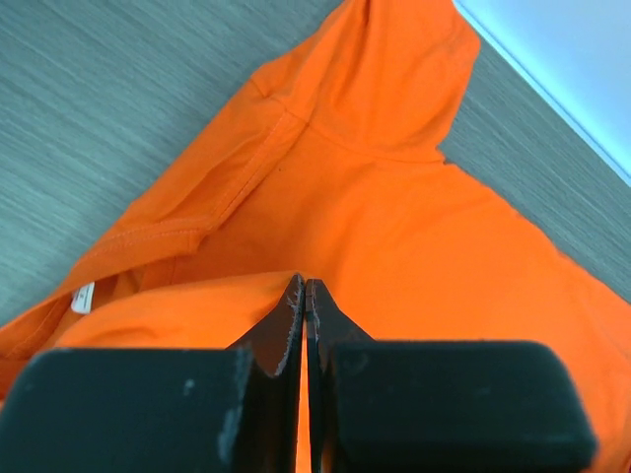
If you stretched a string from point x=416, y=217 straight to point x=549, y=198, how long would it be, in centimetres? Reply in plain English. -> From point x=416, y=217 to point x=549, y=198 it is 13.4 cm.
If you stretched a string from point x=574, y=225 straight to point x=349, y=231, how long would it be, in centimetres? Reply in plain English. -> From point x=574, y=225 to point x=349, y=231 it is 22.2 cm.
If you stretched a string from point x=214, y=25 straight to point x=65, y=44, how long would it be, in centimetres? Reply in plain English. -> From point x=214, y=25 to point x=65, y=44 it is 9.9 cm.
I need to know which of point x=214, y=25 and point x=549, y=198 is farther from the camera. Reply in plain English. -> Comparing how far point x=214, y=25 and point x=549, y=198 are from the camera, the farther is point x=549, y=198.
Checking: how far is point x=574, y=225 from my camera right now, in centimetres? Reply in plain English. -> From where the picture was taken, point x=574, y=225 is about 36.0 cm away.
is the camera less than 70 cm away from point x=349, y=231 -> yes
